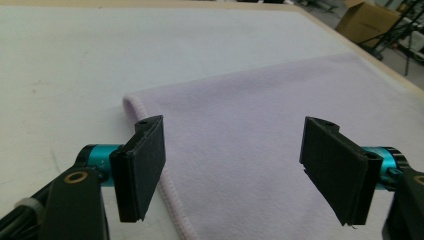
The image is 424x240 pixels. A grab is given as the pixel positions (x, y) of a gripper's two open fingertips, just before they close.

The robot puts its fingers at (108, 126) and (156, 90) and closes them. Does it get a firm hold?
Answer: No

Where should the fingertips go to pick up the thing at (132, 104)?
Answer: [[108, 111], [158, 102]]

